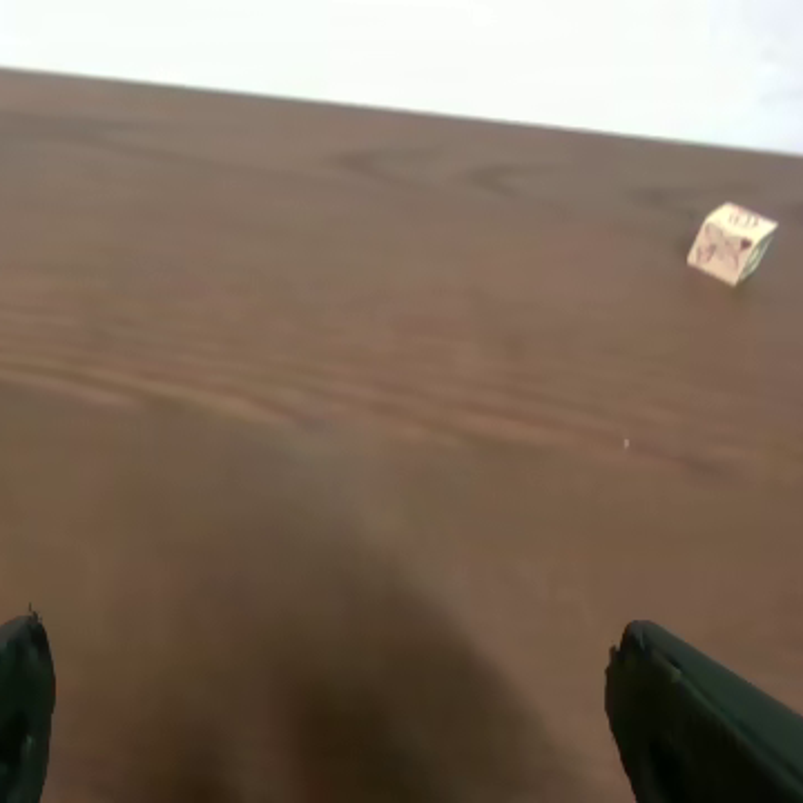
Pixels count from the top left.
Input: How far should the jaws open to grab the squared-up cube @ <737, 233>? I need it in inches. Digits only.
Output: 1.3
Input: How far is the squared-up cube @ <737, 233> from me, looking through this camera? I need it in inches. Digits only.
Output: 15.0
